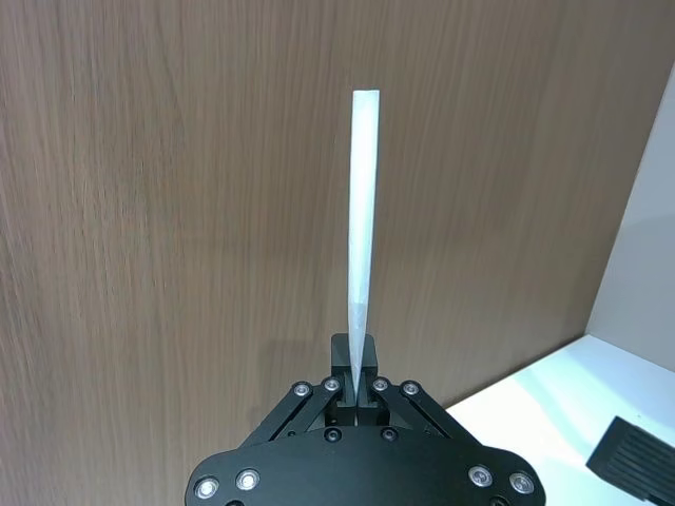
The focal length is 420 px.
Work out how far the spot at pixel 12,312 is from the camera's viewpoint. Answer in m.
Answer: 0.186
Please report the distance between the lens and the spot at pixel 551,406. Answer in m.
Answer: 0.514
Can you tell how far the spot at pixel 627,327 is from the camera? Answer in m.
Answer: 0.645
Does the spot at pixel 211,152 sit beyond the 0.5 m mark from the camera? Return a boolean.
Answer: False
